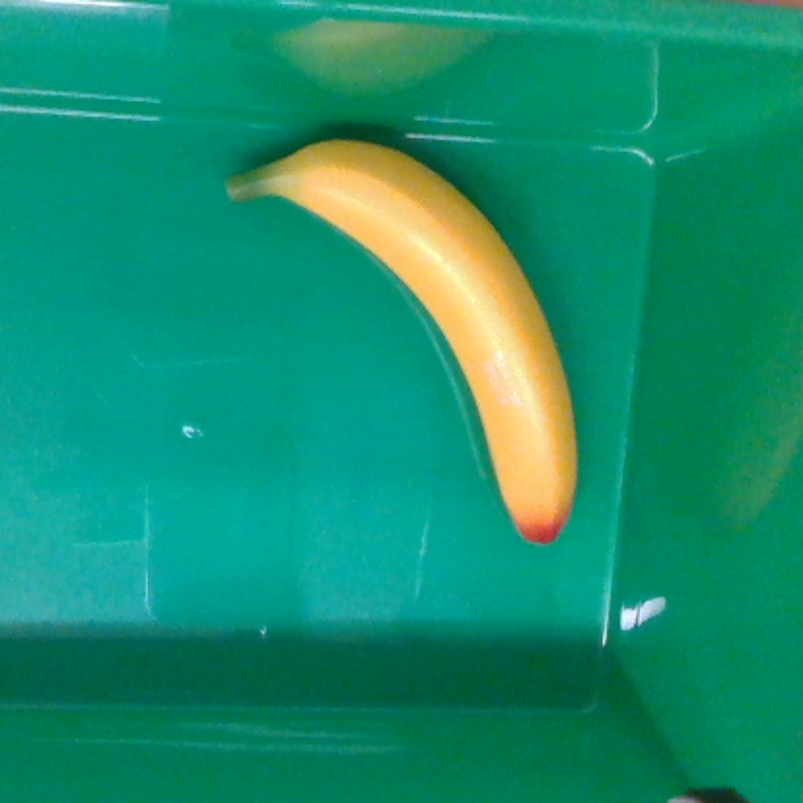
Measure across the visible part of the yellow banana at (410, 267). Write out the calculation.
Physical size: about 15.3 cm
Edges: (305, 146), (577, 461)
Size in pixels = sqrt((577 - 305)^2 + (461 - 146)^2) = 416 px
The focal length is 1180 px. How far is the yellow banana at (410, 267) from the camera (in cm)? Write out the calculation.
Distance from the camera = focal length * physical size / size in pixels = 1180 * 15.3 / 416 = 43.4 cm
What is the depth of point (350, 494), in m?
0.470
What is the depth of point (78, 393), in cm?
45.4
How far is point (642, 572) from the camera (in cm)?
46.7
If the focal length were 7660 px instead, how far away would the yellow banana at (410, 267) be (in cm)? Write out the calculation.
Distance from the camera = focal length * physical size / size in pixels = 7660 * 15.3 / 416 = 281.7 cm
